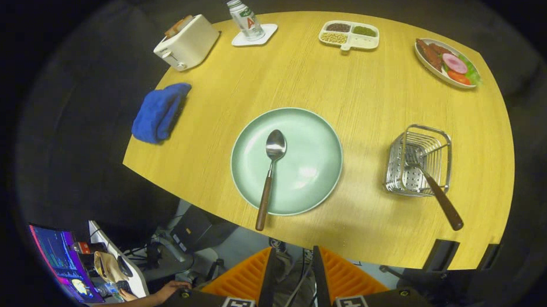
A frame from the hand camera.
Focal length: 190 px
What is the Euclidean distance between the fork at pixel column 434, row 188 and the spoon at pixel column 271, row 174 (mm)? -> 260 millimeters
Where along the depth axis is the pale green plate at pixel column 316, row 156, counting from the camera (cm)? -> 34.1 centimeters
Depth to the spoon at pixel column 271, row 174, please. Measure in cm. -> 33.7 centimeters
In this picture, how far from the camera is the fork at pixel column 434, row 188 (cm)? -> 19.0 centimeters
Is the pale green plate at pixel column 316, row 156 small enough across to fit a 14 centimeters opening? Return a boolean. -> false
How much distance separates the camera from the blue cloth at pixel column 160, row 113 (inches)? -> 15.3 inches
